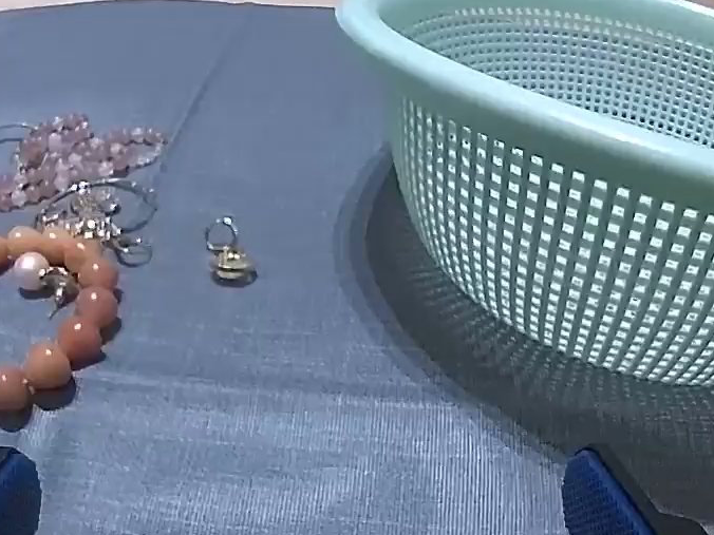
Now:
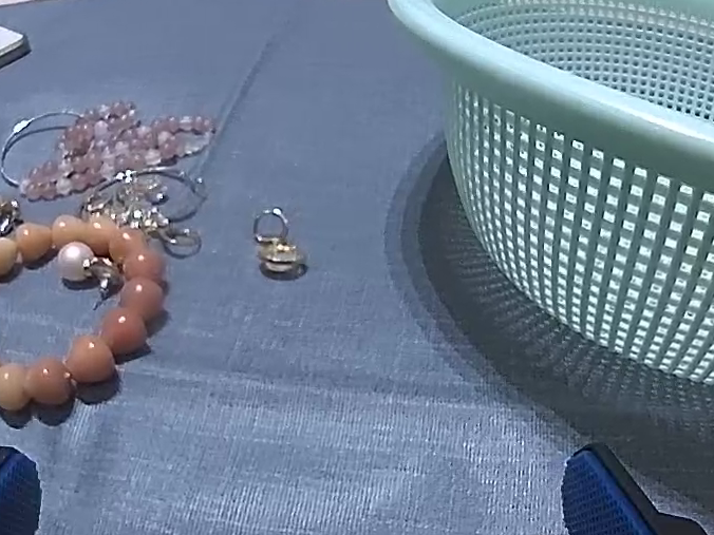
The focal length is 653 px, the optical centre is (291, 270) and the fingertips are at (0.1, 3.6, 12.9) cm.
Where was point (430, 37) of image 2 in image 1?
[375, 50]
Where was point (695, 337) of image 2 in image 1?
[637, 334]
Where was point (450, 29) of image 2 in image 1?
[395, 42]
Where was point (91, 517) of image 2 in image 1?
[52, 521]
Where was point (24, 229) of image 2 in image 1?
out of view
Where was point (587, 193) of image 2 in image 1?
[528, 198]
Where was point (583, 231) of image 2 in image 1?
[524, 235]
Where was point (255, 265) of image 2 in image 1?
[206, 273]
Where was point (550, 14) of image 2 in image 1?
[496, 24]
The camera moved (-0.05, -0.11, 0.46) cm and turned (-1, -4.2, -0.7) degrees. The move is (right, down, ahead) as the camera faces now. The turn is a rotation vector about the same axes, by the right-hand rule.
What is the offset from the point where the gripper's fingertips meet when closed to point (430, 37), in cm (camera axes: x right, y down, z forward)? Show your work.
Match in image 1: (375, 50)
Lens distortion: too large to triangulate
Depth by eye ≈ 13.4 cm
Right of the camera ≈ 3.0 cm
Down from the camera ≈ -5.1 cm
From the fingertips = (right, down, depth) − fingertips = (3.0, -5.1, 13.4) − (0.1, 3.6, 12.9) = (2.9, -8.7, 0.5) cm
Would closing now pinch that exact spot? no
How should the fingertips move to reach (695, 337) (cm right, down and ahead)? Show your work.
Match in image 1: (637, 334)
Lens distortion: too large to triangulate
Depth by eye ≈ 12.6 cm
Right of the camera ≈ 9.1 cm
Down from the camera ≈ 1.5 cm
From the fingertips = (right, down, depth) − fingertips = (9.1, 1.5, 12.6) − (0.1, 3.6, 12.9) = (9.0, -2.1, -0.3) cm
Would closing now pinch that exact spot? no
